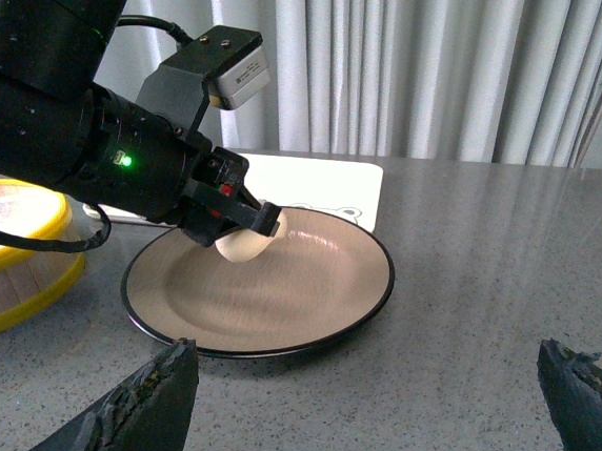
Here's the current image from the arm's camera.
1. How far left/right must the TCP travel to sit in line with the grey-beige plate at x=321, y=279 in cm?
Left by 1.3 cm.
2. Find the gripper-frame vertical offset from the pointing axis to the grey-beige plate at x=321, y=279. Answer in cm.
Down by 13.6 cm.
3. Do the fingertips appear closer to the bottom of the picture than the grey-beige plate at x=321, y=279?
Yes.
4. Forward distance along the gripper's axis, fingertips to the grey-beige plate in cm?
Approx. 24.1 cm.
